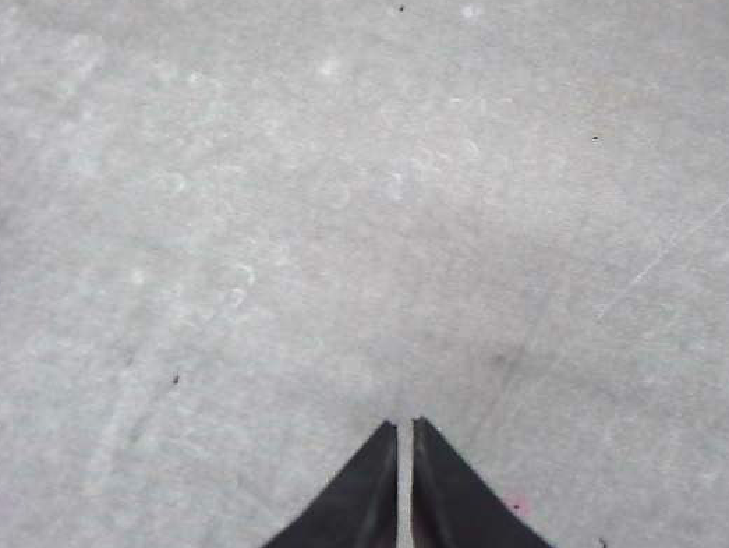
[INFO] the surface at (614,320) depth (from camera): 11.3 in
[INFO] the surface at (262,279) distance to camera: 12.0 in
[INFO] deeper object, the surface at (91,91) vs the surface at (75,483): the surface at (91,91)
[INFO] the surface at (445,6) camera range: 14.4 in
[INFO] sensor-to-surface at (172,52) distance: 14.2 in
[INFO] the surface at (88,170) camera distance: 13.1 in
